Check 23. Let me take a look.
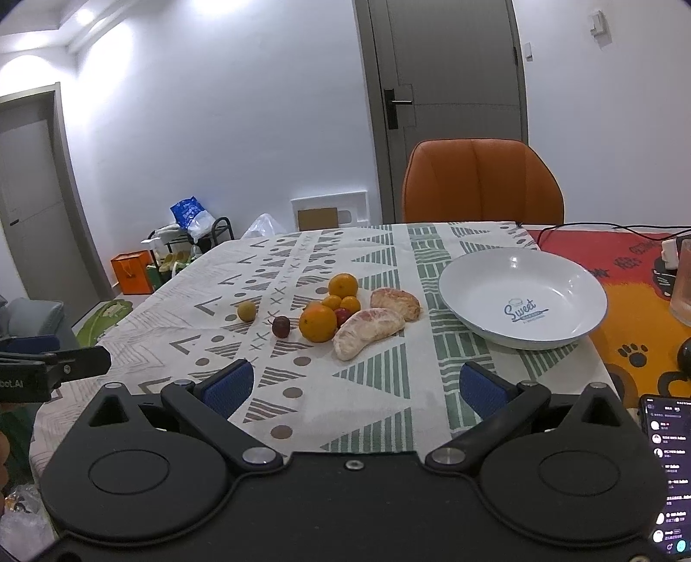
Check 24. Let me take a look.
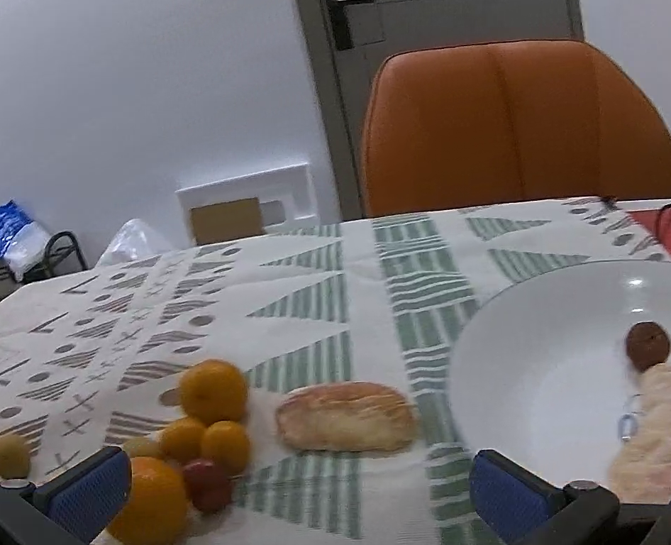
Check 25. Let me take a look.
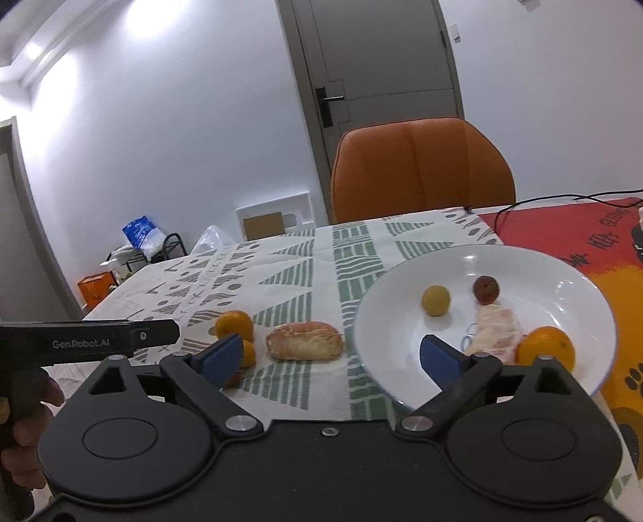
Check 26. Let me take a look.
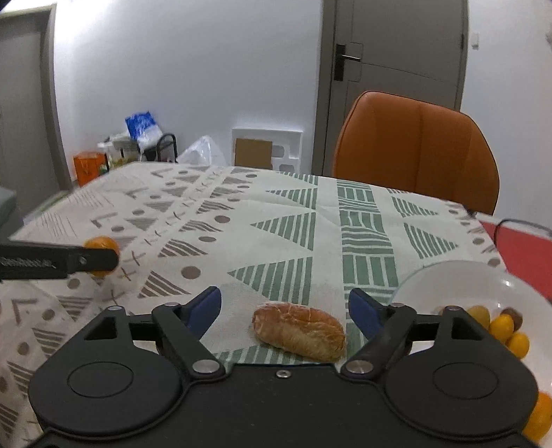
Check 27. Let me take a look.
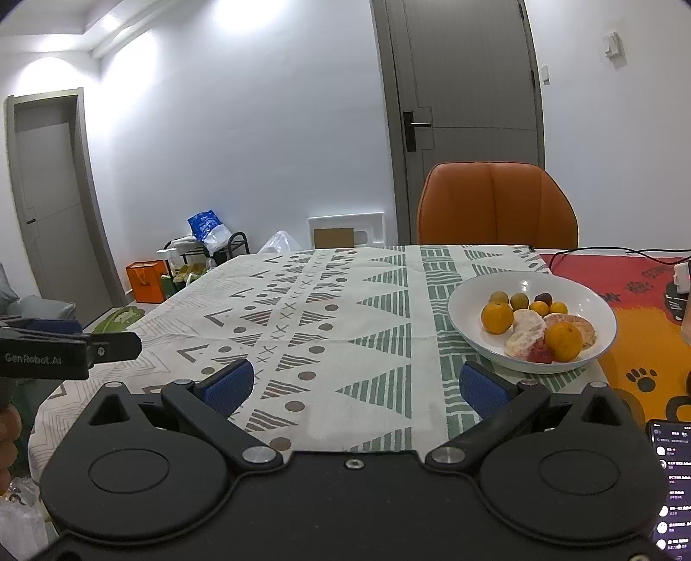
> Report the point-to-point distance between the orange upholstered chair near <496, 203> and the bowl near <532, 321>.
617 millimetres
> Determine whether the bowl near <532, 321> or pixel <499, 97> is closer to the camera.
the bowl near <532, 321>
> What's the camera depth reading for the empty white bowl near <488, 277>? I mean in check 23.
399 millimetres
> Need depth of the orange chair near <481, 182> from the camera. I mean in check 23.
835 millimetres
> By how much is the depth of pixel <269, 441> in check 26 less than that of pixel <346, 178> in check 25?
631 millimetres
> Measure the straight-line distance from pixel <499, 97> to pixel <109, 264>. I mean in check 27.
3135 millimetres
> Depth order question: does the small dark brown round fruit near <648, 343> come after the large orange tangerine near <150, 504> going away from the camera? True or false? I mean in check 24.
true
